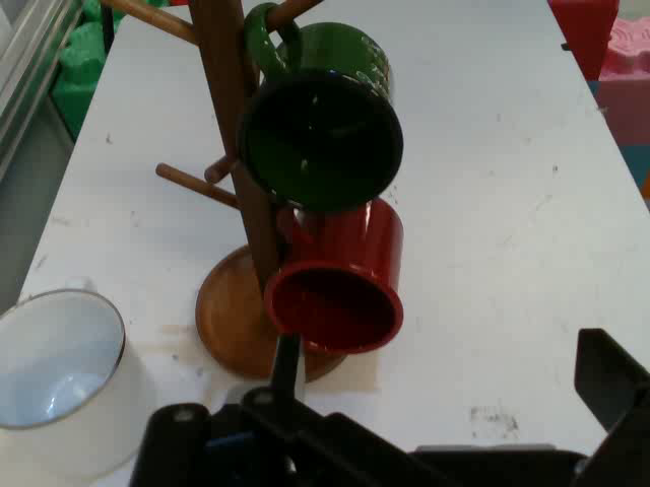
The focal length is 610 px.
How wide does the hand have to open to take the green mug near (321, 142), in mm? 74 millimetres.
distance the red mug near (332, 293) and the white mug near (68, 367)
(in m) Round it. 0.22 metres.
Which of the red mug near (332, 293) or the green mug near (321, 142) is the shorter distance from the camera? The green mug.
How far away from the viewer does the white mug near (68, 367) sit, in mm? 487 millimetres.
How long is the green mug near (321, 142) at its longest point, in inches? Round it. 4 inches.
